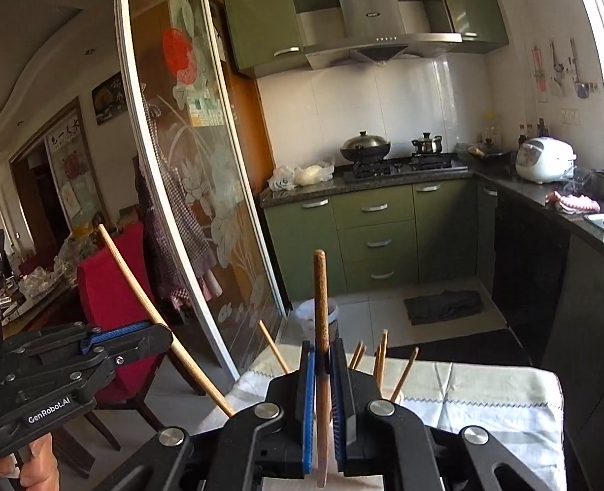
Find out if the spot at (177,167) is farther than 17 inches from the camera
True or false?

True.

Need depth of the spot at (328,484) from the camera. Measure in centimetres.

It's about 31.6 centimetres away.

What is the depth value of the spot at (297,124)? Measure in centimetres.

It's roughly 206.8 centimetres from the lens.

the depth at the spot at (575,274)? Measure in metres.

Maybe 0.692 metres.

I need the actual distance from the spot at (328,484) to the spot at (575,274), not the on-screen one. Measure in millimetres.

About 974 millimetres, straight-line.

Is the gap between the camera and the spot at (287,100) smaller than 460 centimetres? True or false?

True.

